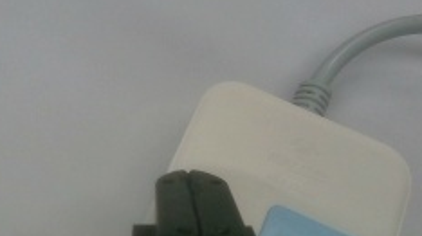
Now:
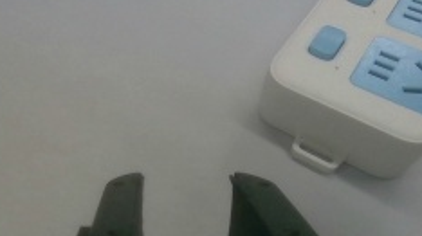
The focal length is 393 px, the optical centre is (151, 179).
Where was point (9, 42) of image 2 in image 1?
out of view
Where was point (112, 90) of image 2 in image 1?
out of view
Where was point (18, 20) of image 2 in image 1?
out of view
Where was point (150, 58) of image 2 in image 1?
out of view
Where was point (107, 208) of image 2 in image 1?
on the gripper
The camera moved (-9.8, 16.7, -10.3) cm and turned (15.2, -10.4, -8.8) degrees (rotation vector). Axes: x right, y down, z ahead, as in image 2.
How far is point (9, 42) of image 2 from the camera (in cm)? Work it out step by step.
Same point in image 1: out of view, so can't triangulate
Depth by eye ≈ 22.2 cm
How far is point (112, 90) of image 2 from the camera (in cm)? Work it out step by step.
Same point in image 1: out of view, so can't triangulate
Depth by eye ≈ 20.1 cm
